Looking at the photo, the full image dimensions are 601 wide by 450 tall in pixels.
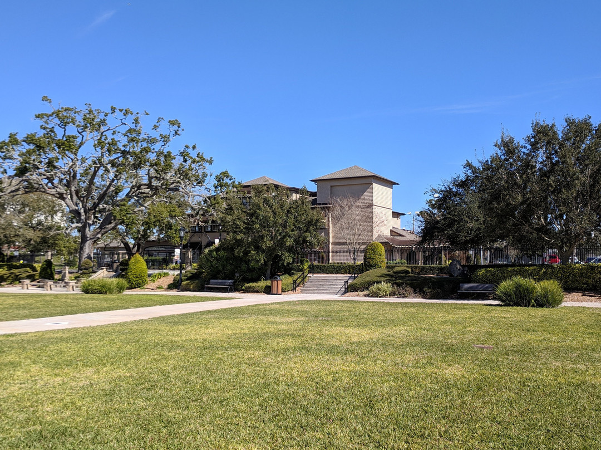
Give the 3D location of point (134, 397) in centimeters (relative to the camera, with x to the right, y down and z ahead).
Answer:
(-199, 207, 579)

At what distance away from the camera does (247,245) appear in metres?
28.6

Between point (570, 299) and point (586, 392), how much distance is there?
15867 mm

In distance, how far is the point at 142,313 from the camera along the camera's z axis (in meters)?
15.8

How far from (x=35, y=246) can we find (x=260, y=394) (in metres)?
59.9

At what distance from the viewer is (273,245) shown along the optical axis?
28.5m

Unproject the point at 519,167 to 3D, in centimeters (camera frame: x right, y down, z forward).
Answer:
(1017, -267, 2230)

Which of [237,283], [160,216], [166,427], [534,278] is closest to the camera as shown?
[166,427]

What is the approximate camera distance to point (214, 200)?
40312 millimetres

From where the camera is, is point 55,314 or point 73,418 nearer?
point 73,418

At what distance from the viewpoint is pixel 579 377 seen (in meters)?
6.57

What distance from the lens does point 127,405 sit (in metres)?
5.48

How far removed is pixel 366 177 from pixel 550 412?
47.9 metres

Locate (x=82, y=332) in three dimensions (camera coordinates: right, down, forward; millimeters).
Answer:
(-4960, 2433, 10906)

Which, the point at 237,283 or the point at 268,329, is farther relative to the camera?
the point at 237,283

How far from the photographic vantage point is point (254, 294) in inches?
1051

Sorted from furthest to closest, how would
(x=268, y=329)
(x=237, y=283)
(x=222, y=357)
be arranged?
1. (x=237, y=283)
2. (x=268, y=329)
3. (x=222, y=357)

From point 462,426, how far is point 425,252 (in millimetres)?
33107

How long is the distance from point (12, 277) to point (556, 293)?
37795 millimetres

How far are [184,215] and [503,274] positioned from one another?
109 ft

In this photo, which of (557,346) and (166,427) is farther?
(557,346)

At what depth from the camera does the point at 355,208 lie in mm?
52375

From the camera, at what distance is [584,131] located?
21734 mm
